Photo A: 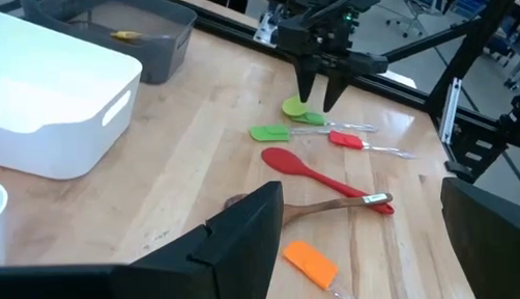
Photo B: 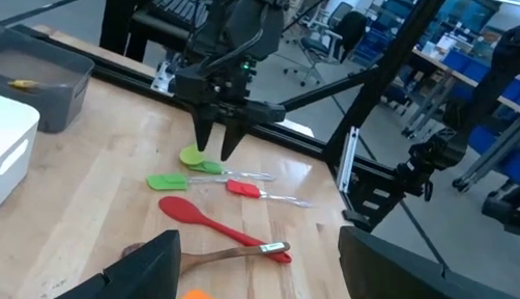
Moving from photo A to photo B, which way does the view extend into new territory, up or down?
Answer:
up
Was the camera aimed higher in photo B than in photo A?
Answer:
yes
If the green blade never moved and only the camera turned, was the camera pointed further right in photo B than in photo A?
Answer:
yes
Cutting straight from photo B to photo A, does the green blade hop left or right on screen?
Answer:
right
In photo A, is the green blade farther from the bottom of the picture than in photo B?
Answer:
yes
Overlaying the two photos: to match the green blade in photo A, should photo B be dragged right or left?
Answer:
right
